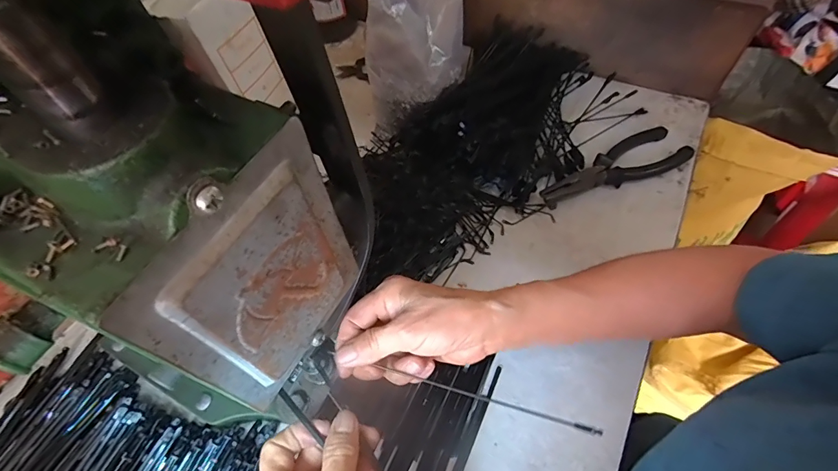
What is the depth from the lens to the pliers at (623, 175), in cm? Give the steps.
Opposite edges: (540, 196), (691, 147)
Physical span across the view ≈ 17.4 cm
Span in pixels = sqrt((691 - 540)^2 + (196 - 147)^2) = 159 px
Focal length ≈ 410 px
Distance = focal length * physical span / span in pixels = 410 * 17.4 / 159 = 44.9 cm
